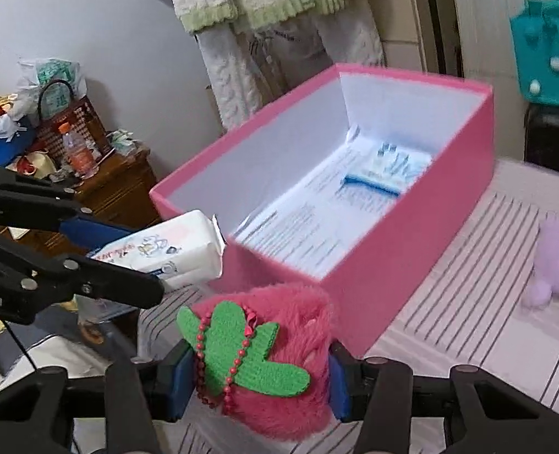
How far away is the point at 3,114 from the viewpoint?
3.095ft

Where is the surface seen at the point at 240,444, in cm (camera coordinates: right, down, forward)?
(-2.8, 16.0, 27.2)

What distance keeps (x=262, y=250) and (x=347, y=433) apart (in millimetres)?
213

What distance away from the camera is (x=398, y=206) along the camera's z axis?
0.264m

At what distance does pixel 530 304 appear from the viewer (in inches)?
11.21

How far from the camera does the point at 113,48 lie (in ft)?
4.302

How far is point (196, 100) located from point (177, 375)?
1.643 m

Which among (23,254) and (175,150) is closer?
(23,254)

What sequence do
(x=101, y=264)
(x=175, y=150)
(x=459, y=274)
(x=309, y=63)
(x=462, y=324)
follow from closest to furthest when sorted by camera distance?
(x=101, y=264) → (x=462, y=324) → (x=459, y=274) → (x=309, y=63) → (x=175, y=150)

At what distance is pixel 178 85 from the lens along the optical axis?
5.057 feet

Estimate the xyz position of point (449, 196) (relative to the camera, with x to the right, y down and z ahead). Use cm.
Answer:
(14.5, -2.8, 32.9)

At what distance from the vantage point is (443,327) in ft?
0.996

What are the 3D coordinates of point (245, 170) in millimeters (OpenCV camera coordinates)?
(-36, -60, 434)

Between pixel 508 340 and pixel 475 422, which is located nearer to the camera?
pixel 475 422

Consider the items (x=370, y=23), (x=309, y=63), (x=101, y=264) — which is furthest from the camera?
(x=309, y=63)

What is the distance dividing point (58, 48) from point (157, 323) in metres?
1.244

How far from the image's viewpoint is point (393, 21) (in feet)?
3.776

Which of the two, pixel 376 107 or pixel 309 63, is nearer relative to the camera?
pixel 376 107

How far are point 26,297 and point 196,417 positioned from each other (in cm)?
20.4

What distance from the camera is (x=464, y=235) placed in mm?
370

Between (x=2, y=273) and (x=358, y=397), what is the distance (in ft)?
0.469

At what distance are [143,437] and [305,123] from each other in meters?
0.447

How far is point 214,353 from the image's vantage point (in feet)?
0.417
